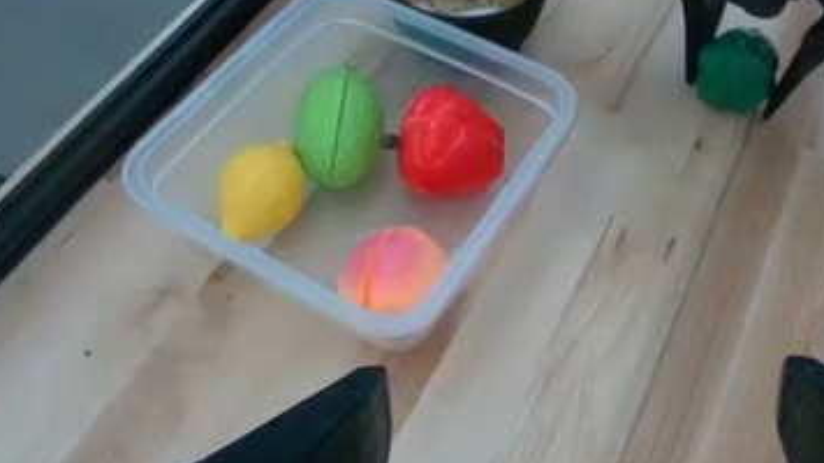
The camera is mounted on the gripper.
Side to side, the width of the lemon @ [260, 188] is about 4.1 cm.
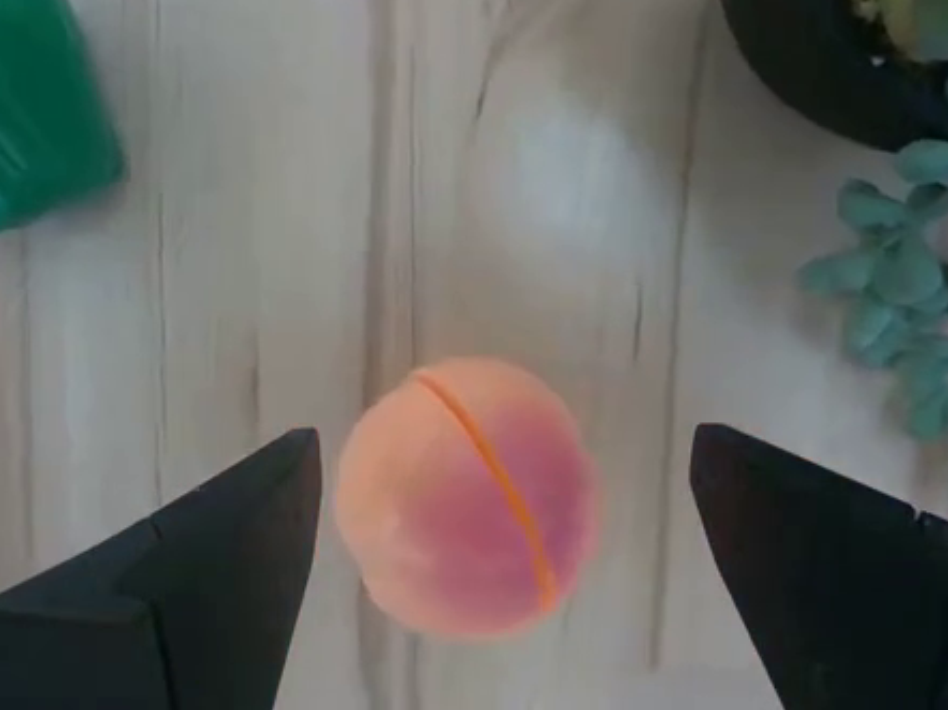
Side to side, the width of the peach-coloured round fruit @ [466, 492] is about 4.8 cm.
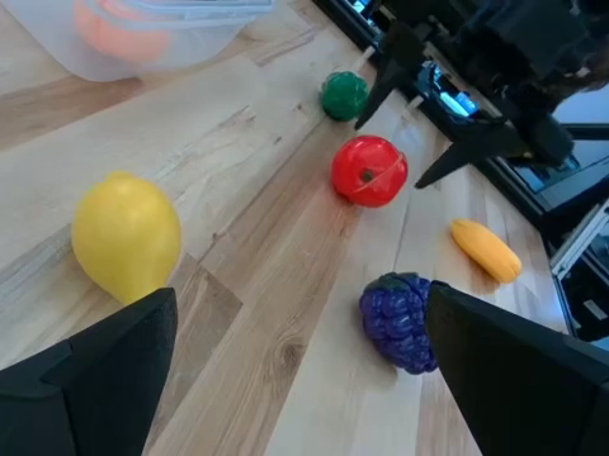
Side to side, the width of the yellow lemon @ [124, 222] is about 4.4 cm.
